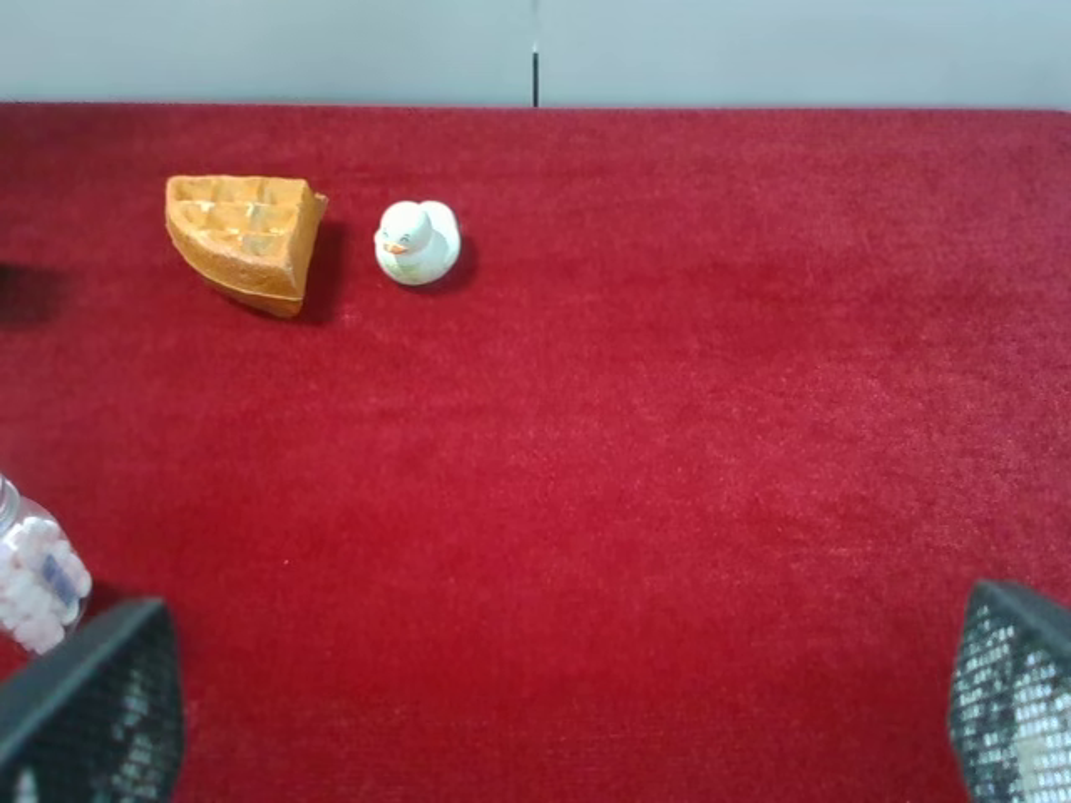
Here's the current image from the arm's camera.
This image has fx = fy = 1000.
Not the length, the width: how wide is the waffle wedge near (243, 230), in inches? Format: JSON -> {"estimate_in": 3.0}
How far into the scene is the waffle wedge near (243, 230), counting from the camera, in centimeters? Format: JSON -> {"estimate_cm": 52.1}
